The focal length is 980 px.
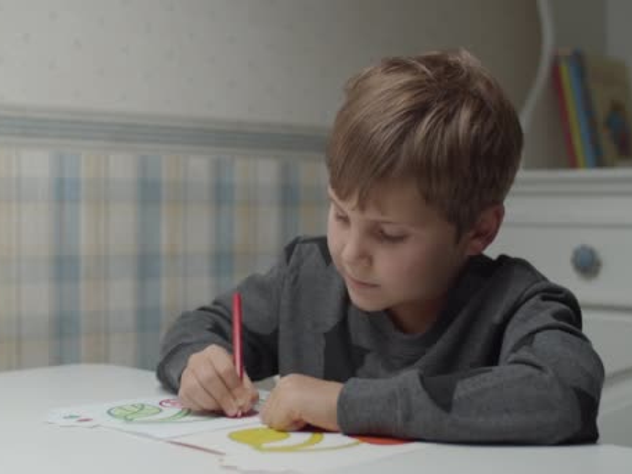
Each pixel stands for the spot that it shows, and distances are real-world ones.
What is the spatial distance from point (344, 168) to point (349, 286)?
5.4 inches

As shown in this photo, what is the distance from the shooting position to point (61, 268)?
172 centimetres

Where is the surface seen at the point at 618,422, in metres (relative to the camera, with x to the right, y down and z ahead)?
(0.59, 0.36, 1.91)

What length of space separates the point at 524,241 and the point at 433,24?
2.01ft

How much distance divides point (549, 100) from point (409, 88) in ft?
4.62

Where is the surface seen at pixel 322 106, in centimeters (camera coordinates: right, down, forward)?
(1, -29, 213)

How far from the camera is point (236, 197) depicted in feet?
6.41

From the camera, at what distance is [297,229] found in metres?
2.07

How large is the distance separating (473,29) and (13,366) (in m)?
1.39

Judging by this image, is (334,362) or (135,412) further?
(334,362)

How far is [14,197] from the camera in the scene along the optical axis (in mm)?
1651

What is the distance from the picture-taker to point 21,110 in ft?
5.41

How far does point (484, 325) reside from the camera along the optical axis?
106 centimetres

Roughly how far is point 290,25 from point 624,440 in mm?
1071

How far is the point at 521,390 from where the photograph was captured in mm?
868

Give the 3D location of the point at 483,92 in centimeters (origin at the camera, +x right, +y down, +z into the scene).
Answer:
(18, -15, 104)

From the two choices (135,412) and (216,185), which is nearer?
(135,412)

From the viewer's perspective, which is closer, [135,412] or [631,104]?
[135,412]

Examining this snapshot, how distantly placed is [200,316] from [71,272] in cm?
58

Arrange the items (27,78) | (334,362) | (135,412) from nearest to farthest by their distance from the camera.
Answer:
(135,412), (334,362), (27,78)

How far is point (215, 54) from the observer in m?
1.93

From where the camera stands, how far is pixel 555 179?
6.48 feet

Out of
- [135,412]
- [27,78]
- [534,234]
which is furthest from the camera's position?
[534,234]
